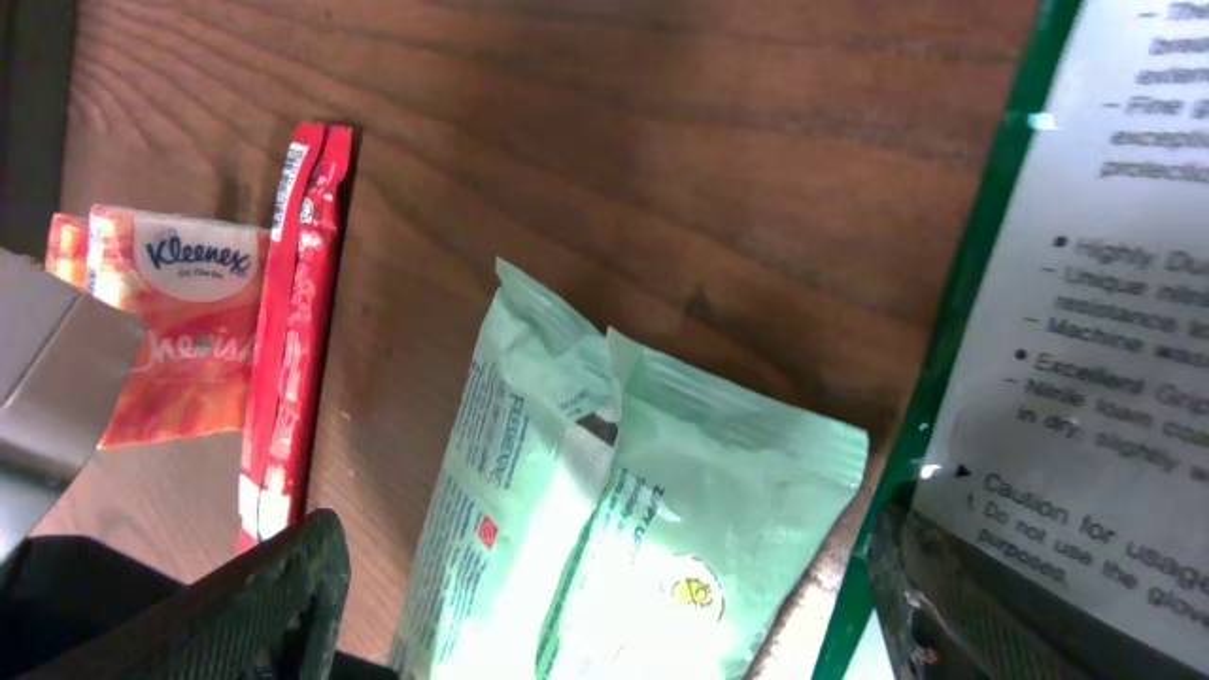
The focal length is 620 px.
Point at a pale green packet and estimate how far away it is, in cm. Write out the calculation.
Location: (732, 484)
Endpoints: (597, 508), (813, 556)
Apparent span = sqrt((813 - 597)^2 + (556 - 508)^2) = 221 px
Actual span: about 3.5 cm
Distance from the camera = focal length * actual span / apparent span = 620 * 3.5 / 221 = 9.8 cm
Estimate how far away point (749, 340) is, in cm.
11.2
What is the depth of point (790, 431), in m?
0.098
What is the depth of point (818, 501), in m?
0.093
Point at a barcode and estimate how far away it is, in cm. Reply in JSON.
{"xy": [295, 153], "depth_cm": 19.9}
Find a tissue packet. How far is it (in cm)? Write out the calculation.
Location: (174, 265)
Endpoints: (149, 443), (180, 215)
Apparent span = sqrt((180 - 149)^2 + (443 - 215)^2) = 230 px
Actual span: about 7.4 cm
Distance from the camera = focal length * actual span / apparent span = 620 * 7.4 / 230 = 19.9 cm
